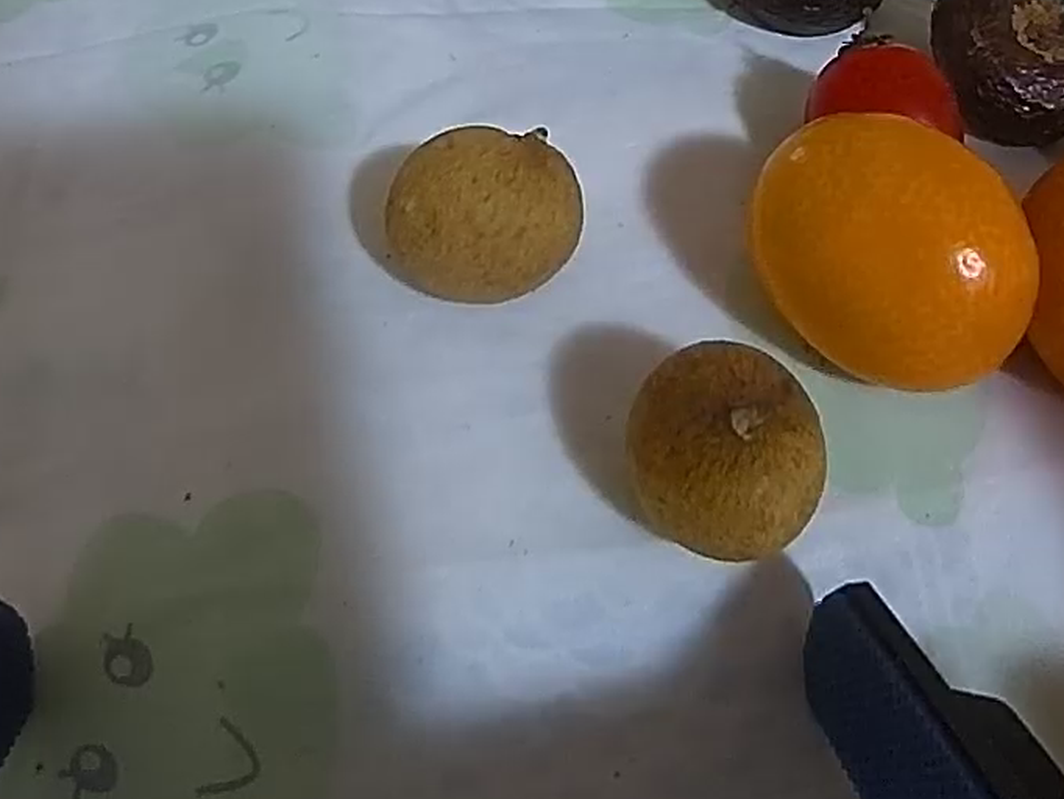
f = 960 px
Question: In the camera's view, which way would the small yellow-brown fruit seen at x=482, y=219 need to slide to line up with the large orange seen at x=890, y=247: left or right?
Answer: Right

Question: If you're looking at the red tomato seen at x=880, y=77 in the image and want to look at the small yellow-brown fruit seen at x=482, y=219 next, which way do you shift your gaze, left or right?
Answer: Left

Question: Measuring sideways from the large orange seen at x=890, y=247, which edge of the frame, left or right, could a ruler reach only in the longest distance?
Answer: Left

